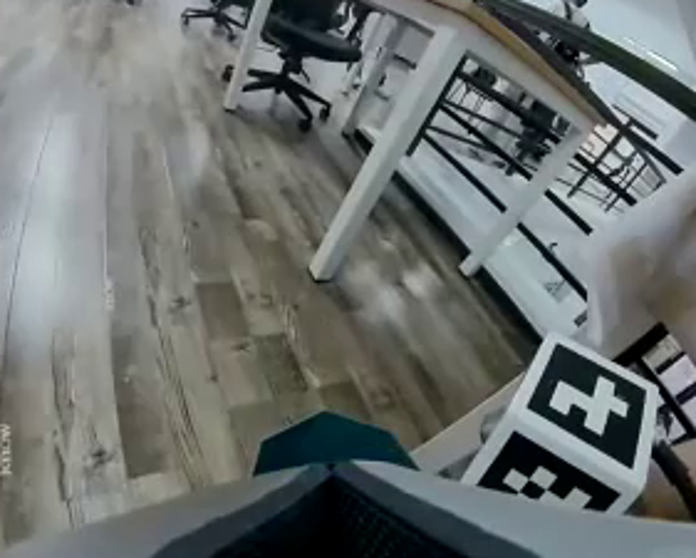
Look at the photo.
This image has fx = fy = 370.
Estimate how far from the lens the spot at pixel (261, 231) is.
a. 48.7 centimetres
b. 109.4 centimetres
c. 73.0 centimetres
b
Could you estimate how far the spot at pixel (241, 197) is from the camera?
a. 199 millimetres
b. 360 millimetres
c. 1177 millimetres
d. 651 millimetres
c
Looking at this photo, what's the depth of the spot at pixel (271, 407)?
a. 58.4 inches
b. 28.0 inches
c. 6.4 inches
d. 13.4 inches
b
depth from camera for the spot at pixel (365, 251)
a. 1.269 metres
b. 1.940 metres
a
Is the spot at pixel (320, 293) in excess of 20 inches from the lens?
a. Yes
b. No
a
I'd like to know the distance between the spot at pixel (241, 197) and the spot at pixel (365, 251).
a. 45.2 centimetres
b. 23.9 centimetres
a
